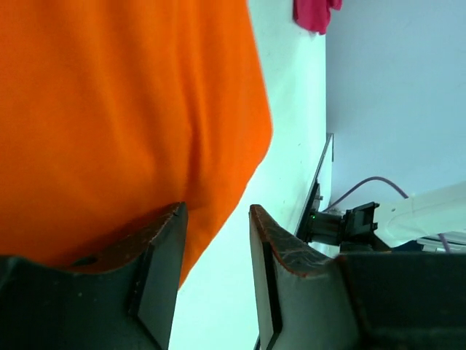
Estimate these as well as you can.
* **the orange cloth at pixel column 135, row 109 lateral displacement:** 33 millimetres to the left.
